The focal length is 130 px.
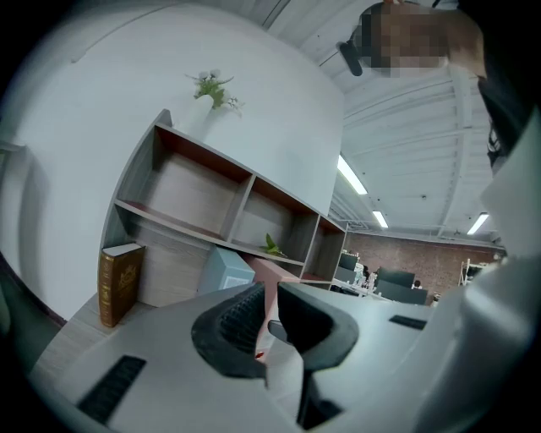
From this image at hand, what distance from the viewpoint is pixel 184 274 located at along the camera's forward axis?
0.381 metres

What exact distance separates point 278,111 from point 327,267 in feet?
2.894

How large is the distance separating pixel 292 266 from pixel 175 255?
448 mm

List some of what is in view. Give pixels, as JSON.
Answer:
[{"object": "small plant", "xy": [215, 87]}, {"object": "brown book", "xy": [119, 283]}]

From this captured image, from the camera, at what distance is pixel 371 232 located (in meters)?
3.994

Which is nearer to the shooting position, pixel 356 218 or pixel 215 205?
pixel 215 205

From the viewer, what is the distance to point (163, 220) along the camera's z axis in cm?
24.8

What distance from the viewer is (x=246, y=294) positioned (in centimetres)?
8.5

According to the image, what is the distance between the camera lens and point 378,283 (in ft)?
5.060

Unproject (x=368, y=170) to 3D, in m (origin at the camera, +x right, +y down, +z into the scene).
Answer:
(1.931, -0.926, 2.012)

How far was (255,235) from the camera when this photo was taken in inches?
20.27

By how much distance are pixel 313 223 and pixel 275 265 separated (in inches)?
9.89

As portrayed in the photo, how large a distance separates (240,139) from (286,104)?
1.322 ft

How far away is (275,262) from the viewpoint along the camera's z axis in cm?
55.0

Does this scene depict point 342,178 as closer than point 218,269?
No

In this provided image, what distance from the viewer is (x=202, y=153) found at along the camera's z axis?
31.7 centimetres

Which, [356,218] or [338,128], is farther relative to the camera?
[356,218]

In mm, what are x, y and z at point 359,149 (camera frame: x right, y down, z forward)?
(1510, -1143, 1691)
